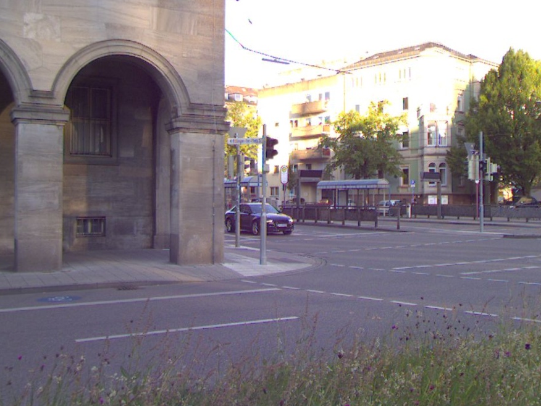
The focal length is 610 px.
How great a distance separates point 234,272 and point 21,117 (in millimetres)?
5612

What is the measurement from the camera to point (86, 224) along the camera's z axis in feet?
57.0

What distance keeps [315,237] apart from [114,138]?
9.65m

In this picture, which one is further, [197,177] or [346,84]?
[346,84]

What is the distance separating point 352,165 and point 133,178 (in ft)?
154

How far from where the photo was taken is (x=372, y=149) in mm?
60283

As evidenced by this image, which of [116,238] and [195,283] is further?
[116,238]

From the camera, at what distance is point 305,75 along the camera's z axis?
75572 millimetres

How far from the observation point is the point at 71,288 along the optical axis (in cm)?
1134

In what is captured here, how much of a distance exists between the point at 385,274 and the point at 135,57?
7662 mm

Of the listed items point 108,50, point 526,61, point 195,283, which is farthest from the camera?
point 526,61

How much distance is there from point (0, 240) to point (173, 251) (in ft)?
15.7

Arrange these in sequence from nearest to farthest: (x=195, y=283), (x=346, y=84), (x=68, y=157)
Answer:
1. (x=195, y=283)
2. (x=68, y=157)
3. (x=346, y=84)

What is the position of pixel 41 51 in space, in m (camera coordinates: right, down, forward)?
(-4.98, -3.16, 13.24)

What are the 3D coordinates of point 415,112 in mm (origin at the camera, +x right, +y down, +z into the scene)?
(15353, -9201, 63811)

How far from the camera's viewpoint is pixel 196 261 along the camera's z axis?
48.9 ft

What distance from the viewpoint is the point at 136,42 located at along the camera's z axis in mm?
14207

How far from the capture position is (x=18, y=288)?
444 inches

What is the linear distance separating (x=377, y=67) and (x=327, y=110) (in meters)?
8.45

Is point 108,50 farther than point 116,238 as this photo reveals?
No

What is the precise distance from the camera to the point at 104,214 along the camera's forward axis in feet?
57.2

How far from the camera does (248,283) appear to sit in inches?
463

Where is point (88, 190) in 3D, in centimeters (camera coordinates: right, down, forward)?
(-509, -37, 1717)
